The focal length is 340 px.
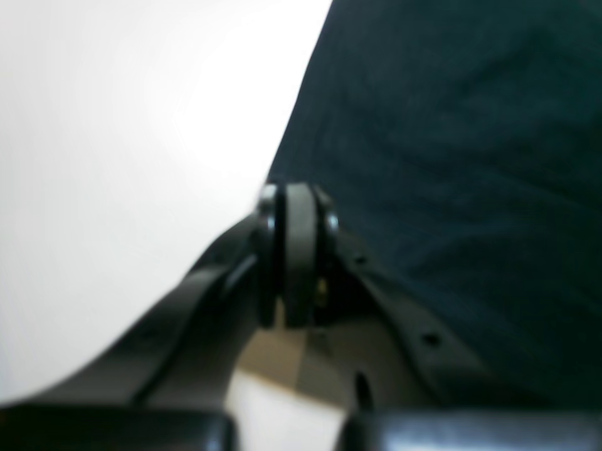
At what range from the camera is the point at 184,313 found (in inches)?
2.58

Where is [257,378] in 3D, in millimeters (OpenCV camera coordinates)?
(-21, 74, 164)

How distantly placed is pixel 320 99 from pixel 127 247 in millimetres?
137

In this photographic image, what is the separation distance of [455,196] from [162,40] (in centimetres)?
19.7

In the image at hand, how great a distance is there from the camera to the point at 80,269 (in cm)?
16.8

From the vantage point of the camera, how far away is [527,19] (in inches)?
9.29

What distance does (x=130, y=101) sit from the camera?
7.53 inches

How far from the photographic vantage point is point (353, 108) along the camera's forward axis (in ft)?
0.675

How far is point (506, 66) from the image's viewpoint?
0.737 feet

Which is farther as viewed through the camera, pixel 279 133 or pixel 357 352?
pixel 279 133

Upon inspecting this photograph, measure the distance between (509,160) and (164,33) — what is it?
0.728 ft

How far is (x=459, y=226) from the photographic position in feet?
0.646

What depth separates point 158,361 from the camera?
2.12 inches

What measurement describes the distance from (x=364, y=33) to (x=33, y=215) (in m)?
0.219

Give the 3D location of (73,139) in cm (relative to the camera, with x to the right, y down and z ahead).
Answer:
(-12.6, -4.7, 18.3)

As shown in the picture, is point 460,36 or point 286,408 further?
point 460,36

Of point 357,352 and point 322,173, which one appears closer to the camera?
point 357,352

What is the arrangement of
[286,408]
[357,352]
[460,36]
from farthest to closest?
1. [460,36]
2. [286,408]
3. [357,352]

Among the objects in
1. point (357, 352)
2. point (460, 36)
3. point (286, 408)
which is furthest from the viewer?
point (460, 36)

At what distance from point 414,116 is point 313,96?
63mm

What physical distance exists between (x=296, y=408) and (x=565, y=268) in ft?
0.555

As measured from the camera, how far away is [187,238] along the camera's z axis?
0.177 m

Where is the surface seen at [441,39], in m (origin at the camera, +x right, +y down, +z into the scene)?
(0.090, -0.120, 0.224)
